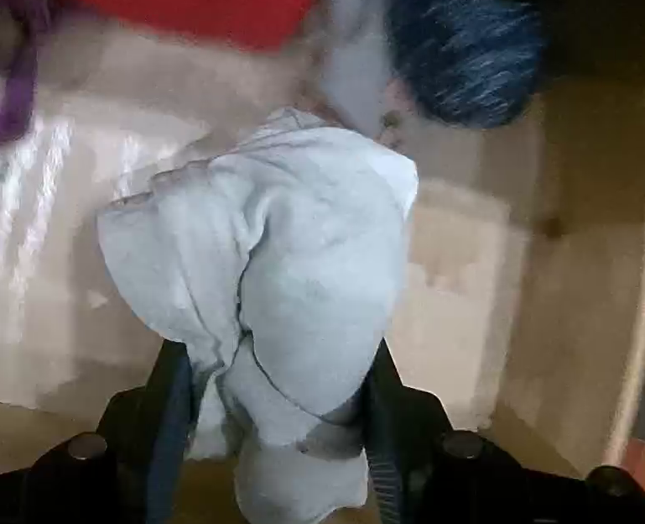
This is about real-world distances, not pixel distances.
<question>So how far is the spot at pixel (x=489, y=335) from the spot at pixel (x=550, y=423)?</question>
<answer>It comes to 5.3 centimeters.</answer>
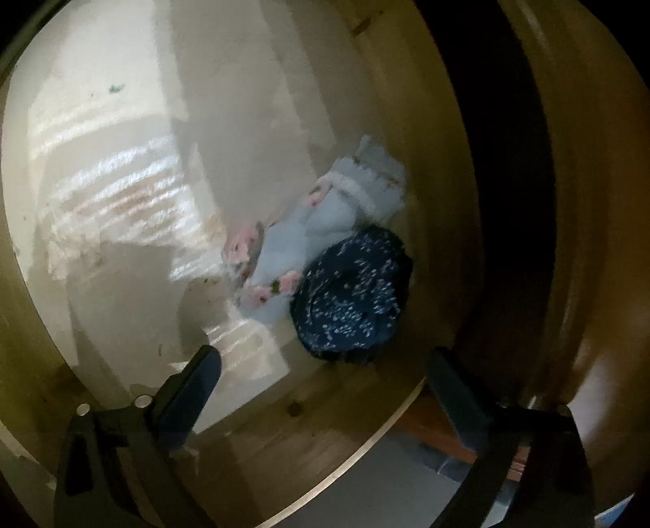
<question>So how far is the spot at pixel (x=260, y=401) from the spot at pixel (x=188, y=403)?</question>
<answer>It comes to 6.3 centimeters.</answer>
